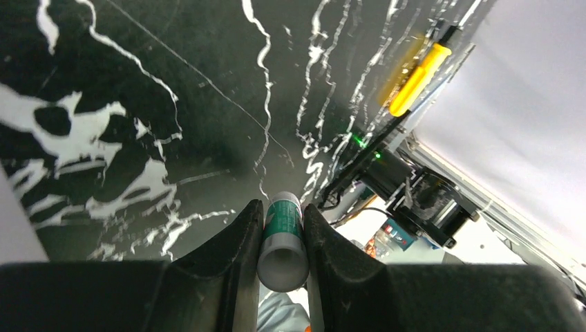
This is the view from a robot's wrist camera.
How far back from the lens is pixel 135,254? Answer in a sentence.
In camera coordinates, pixel 135,254 has a depth of 0.13 meters.
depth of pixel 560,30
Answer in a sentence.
The scene depth at pixel 560,30 is 0.41 meters.
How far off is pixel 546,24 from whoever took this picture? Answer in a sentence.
In this image, the depth of pixel 546,24 is roughly 0.42 meters.
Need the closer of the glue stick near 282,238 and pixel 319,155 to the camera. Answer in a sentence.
Between pixel 319,155 and the glue stick near 282,238, the nearer to the camera turns out to be the glue stick near 282,238.
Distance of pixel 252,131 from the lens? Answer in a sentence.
The distance from the camera to pixel 252,131 is 0.14 meters.
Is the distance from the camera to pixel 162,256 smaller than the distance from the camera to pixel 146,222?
No
